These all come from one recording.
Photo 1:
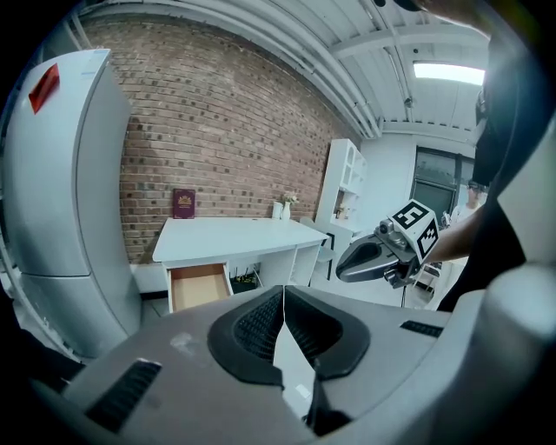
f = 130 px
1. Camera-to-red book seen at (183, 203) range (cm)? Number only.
84.4
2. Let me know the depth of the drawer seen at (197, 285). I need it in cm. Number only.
61.2
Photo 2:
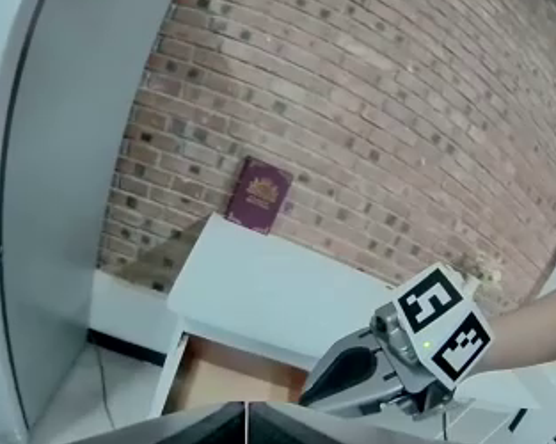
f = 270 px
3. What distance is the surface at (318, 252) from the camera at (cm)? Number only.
102.6
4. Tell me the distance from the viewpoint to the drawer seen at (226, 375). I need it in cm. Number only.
53.8
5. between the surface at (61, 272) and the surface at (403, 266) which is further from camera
surface at (403, 266)
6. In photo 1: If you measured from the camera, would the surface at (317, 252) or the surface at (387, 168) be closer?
surface at (317, 252)
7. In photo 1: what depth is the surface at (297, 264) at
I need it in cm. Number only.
132.2
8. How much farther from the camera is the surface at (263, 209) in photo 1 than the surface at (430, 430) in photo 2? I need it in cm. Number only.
72.5
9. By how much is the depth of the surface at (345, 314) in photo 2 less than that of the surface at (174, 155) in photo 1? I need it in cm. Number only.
12.5
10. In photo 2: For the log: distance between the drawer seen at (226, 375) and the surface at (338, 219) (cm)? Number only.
67.6
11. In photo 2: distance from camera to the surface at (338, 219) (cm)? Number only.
100.2
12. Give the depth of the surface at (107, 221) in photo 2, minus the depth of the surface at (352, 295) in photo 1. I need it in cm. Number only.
-48.9
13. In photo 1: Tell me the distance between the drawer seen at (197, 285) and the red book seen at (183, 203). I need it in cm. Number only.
60.0
